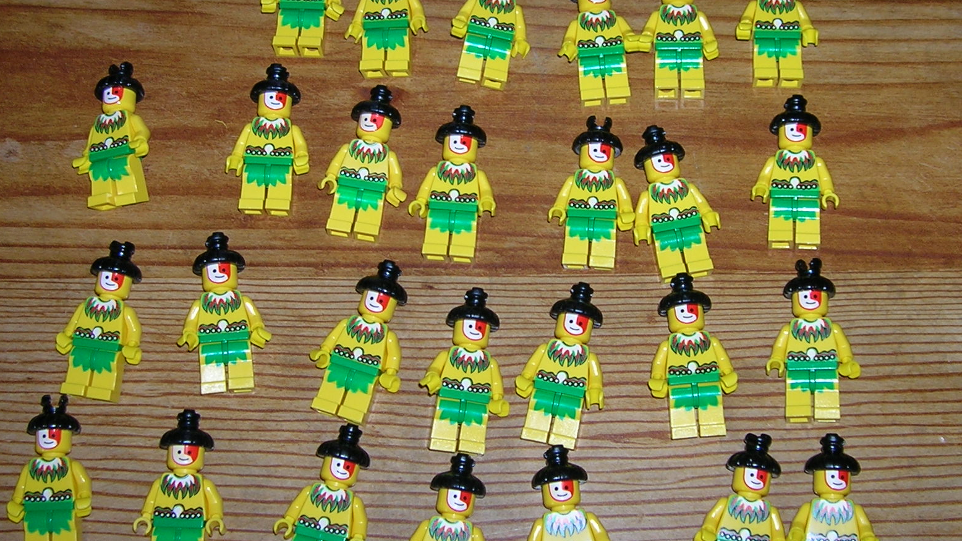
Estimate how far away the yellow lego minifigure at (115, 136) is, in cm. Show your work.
Opposite edges: (113, 63), (111, 209)
Real span ≈ 4.6 cm
Apparent span = √((113 − 111)² + (209 − 63)²) = 146 px
Focal length ≈ 1390 px
Distance from the camera = focal length × real span ÷ apparent span = 1390 × 4.6 ÷ 146 = 43.8 cm
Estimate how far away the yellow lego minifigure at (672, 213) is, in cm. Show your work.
Opposite edges: (643, 134), (713, 267)
Real span ≈ 4.6 cm
Apparent span = √((713 − 643)² + (267 − 134)²) = 150 px
Distance from the camera = focal length × real span ÷ apparent span = 1390 × 4.6 ÷ 150 = 42.6 cm
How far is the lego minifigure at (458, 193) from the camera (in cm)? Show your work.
Opposite edges: (474, 114), (422, 252)
Real span ≈ 4.5 cm
Apparent span = √((474 − 422)² + (252 − 114)²) = 147 px
Distance from the camera = focal length × real span ÷ apparent span = 1390 × 4.5 ÷ 147 = 42.6 cm
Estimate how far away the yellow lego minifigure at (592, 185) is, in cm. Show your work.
Opposite edges: (591, 117), (590, 268)
Real span ≈ 4.6 cm
Apparent span = √((591 − 590)² + (268 − 117)²) = 151 px
Distance from the camera = focal length × real span ÷ apparent span = 1390 × 4.6 ÷ 151 = 42.3 cm
